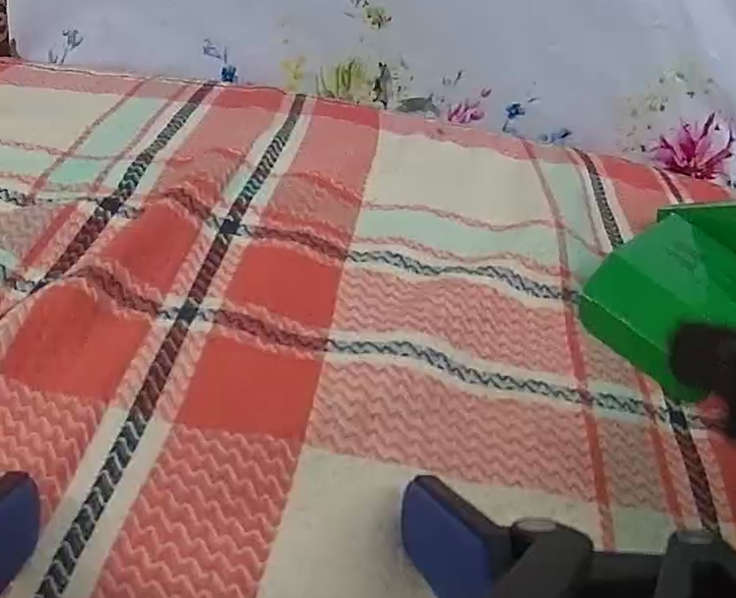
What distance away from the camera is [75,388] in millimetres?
167

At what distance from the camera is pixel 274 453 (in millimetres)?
166

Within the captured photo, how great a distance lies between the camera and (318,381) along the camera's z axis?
0.189 metres

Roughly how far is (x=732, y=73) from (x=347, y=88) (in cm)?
22.5

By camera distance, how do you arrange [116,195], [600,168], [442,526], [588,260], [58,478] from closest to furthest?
[442,526]
[58,478]
[116,195]
[588,260]
[600,168]

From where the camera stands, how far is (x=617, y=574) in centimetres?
8.9

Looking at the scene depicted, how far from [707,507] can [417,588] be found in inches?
3.53

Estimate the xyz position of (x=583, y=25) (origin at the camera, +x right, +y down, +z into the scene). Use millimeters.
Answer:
(121, -145, 365)

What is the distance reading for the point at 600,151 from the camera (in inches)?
15.87

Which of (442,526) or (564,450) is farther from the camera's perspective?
(564,450)

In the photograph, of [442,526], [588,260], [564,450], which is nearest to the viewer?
[442,526]

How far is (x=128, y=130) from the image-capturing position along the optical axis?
0.952 feet

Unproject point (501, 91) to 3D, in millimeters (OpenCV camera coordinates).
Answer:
(76, -112, 388)

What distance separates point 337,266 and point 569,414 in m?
0.086

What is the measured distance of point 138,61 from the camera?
0.386 m

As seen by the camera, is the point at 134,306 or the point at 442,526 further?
the point at 134,306

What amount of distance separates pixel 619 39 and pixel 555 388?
24.6 centimetres

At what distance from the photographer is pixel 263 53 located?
383 mm

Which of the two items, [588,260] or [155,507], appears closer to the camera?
[155,507]

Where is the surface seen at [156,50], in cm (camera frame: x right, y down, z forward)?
(-11.4, -14.0, 38.2)

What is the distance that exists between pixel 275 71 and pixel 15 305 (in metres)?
0.245

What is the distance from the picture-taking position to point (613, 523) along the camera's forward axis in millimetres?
169
